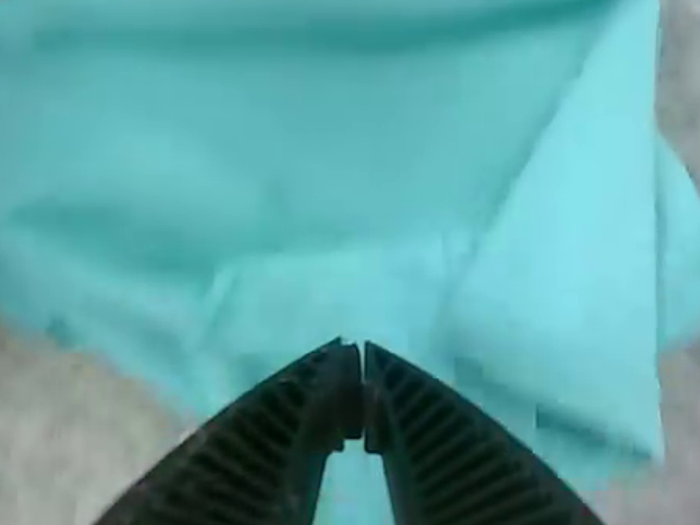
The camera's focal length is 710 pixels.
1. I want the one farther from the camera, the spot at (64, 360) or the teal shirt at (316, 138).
the spot at (64, 360)
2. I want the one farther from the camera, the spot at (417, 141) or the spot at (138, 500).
the spot at (417, 141)
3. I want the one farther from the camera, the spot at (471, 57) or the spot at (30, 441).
the spot at (30, 441)
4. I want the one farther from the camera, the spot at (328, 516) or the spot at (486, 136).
the spot at (328, 516)
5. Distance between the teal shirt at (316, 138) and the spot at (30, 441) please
0.125 meters
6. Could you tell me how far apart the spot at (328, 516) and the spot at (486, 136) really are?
0.127 meters
